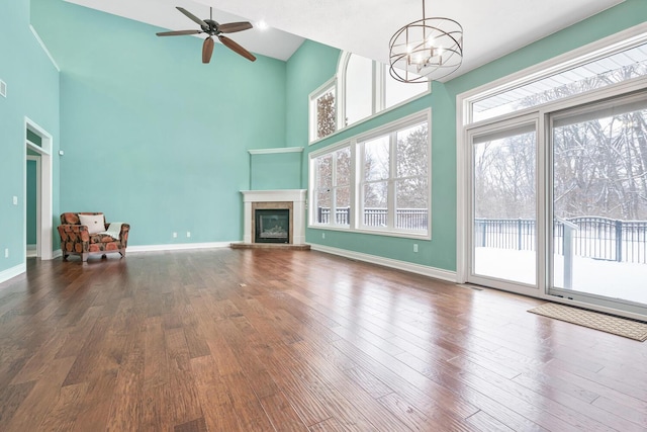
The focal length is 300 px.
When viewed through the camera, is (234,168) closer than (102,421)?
No

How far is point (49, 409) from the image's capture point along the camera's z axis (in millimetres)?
1325

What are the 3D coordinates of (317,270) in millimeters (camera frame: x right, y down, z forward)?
(-89, 874, 4734)

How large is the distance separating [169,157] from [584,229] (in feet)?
26.4

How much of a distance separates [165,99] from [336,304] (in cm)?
714

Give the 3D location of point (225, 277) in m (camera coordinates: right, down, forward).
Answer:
(-1.38, 0.87, 4.20)

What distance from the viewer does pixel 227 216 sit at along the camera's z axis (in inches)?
321

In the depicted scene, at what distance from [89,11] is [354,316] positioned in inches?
346

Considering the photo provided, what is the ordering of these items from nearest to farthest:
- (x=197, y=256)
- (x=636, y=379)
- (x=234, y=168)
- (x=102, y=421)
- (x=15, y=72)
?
(x=102, y=421)
(x=636, y=379)
(x=15, y=72)
(x=197, y=256)
(x=234, y=168)

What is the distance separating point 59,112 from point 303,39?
6.08 m

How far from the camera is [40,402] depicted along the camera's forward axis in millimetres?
1375

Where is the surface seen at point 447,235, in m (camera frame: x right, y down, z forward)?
(1.72, 0.27, 4.11)

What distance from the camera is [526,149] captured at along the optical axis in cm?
337

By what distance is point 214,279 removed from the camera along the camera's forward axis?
13.4ft

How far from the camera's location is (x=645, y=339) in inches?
84.7

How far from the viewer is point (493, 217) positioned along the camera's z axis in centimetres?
368

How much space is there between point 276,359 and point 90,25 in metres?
8.67

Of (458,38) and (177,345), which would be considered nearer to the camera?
(177,345)

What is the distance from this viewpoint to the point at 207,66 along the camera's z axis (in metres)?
7.95

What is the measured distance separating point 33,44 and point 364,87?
5750 mm

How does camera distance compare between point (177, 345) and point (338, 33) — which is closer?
point (177, 345)

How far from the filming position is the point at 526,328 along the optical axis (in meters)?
2.37

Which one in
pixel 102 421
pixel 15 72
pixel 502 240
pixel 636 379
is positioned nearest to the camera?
pixel 102 421
